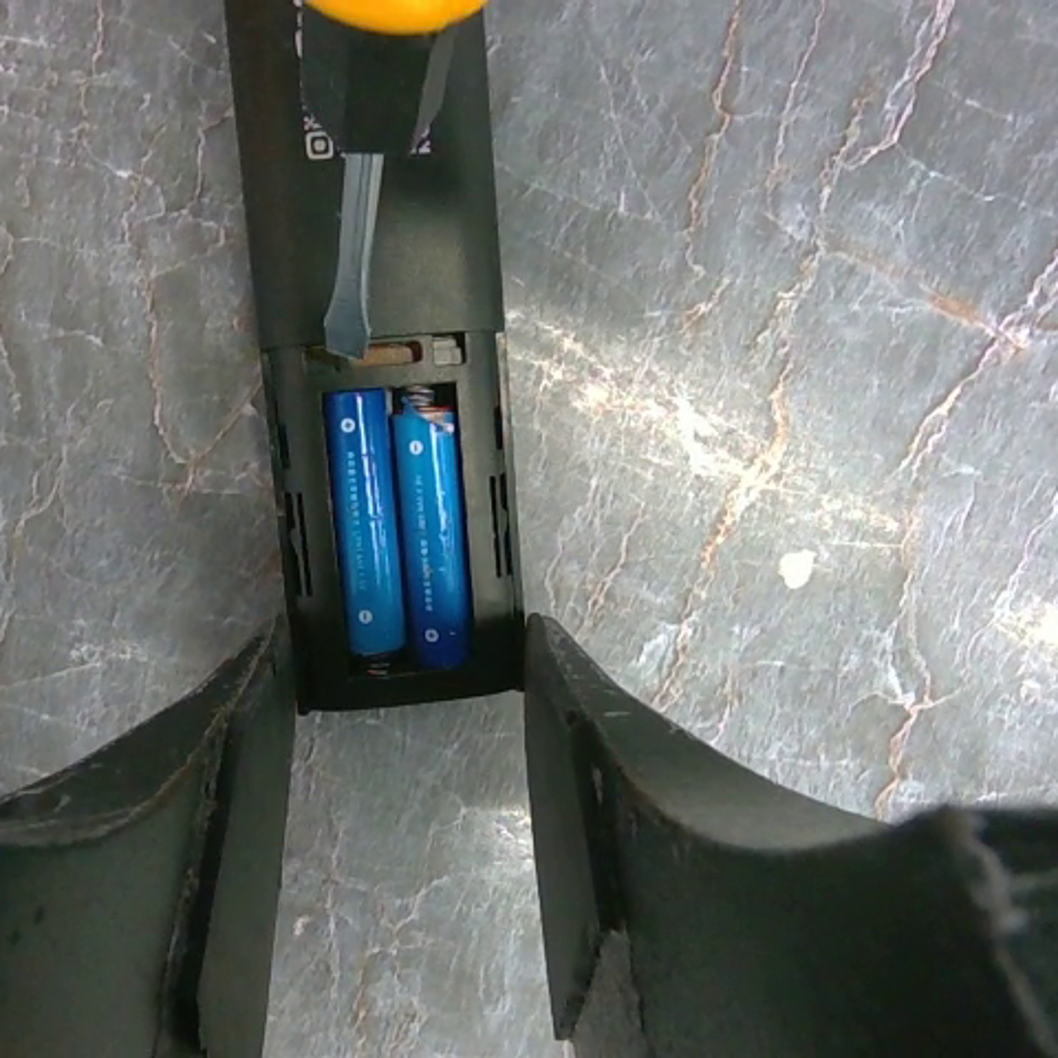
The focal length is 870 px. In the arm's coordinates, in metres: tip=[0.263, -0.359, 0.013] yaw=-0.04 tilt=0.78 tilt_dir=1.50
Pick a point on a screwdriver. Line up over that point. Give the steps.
Screwdriver: pixel (378, 56)
Spot straight below the gripper: (410, 644)
Gap right in the picture ≈ -0.003 m
Gap up in the picture ≈ 0.064 m
Picture right, in the arm's axes = (cos(yaw), sin(yaw)) = (cos(-0.04), sin(-0.04)) = (0.999, -0.040)
Picture up, in the arm's axes = (-sin(yaw), cos(yaw)) = (0.040, 0.999)
Move = gap right × picture right + gap up × picture up = -0.003 × (0.999, -0.040) + 0.064 × (0.040, 0.999) = (0.000, 0.064) m
New position = tip + move = (0.263, -0.359) + (0.000, 0.064) = (0.263, -0.295) m
Length of the move = √(0.000² + 0.064²) = 0.064 m
Lined up before the move (within 0.02 m)? 0.064 ≥ 0.02, so no
